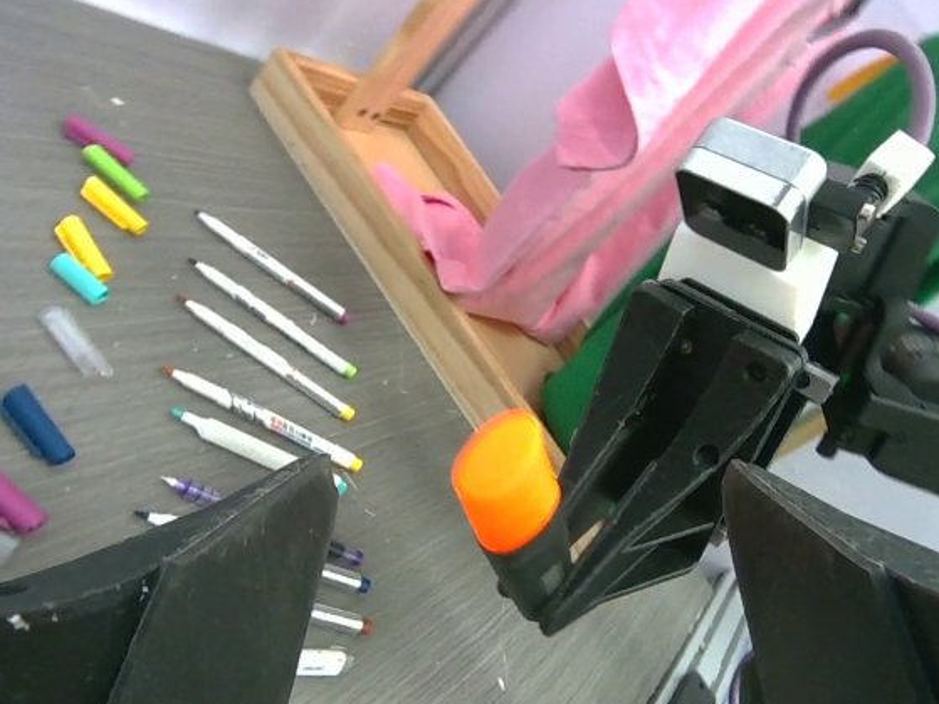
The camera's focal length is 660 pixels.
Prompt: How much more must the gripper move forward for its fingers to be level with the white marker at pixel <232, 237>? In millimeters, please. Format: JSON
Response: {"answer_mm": 310}

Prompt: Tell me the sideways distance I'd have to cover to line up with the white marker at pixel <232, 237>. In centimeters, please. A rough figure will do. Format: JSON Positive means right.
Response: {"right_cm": -22}

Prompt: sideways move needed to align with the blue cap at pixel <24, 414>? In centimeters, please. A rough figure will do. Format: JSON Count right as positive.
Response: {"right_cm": -24}

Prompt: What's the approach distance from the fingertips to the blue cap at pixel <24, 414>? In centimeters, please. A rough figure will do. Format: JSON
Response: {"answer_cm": 11}

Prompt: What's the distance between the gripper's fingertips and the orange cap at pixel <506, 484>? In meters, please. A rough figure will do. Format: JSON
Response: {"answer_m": 0.01}

